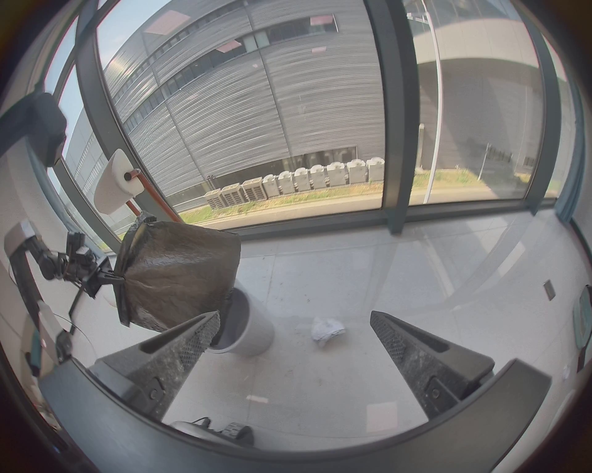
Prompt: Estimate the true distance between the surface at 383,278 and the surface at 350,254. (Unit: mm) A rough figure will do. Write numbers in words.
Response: Two hundred millimetres.

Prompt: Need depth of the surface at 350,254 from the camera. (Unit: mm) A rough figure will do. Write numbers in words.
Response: Seven hundred seventy-nine millimetres.

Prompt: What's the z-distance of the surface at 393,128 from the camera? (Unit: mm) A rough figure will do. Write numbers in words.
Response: Five hundred seventeen millimetres.

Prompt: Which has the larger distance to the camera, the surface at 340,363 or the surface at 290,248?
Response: The surface at 290,248.

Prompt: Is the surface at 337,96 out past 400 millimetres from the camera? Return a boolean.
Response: True

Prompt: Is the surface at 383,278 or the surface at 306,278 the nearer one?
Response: The surface at 383,278.

